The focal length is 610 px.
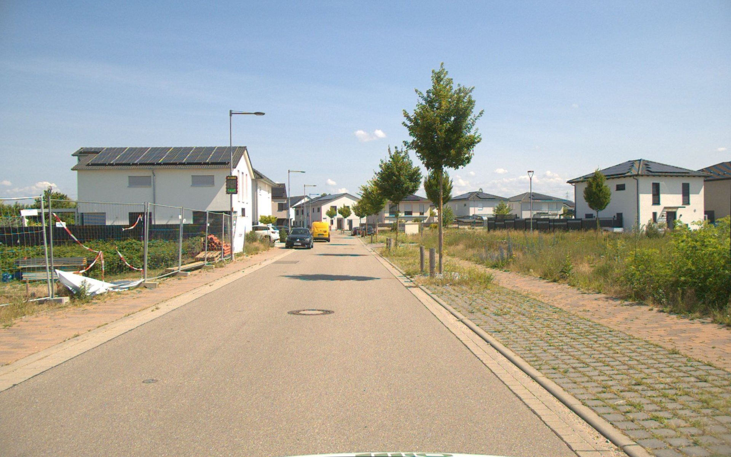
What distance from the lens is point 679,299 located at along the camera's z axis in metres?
10.3

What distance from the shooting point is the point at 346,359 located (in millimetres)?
7386

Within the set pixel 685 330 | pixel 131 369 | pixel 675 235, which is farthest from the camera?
pixel 675 235

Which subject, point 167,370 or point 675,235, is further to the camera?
point 675,235

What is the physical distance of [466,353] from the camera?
24.9ft

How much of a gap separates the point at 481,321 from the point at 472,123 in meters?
9.87

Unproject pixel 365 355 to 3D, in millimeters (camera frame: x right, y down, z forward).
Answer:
(-75, 1493, 7367)

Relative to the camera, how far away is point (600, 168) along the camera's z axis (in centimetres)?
5253

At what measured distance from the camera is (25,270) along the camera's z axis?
37.0 meters

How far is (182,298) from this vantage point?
1319cm

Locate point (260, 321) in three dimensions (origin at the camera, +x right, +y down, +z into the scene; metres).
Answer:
(-1.78, 1.49, 9.92)

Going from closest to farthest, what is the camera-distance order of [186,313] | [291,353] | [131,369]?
1. [131,369]
2. [291,353]
3. [186,313]

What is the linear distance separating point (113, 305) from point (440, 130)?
10.2 m

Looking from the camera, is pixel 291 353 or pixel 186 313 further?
pixel 186 313

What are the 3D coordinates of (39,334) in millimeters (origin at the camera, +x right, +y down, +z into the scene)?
(-4589, 1442, 8491)

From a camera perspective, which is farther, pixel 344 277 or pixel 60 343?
pixel 344 277

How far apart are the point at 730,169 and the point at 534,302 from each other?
239 ft

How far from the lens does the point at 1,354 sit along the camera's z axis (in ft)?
23.8

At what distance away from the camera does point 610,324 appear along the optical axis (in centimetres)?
908

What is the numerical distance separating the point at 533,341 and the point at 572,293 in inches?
209

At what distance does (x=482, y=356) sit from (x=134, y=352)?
4229 mm

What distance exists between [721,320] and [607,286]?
3919 mm

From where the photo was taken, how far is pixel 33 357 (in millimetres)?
7076
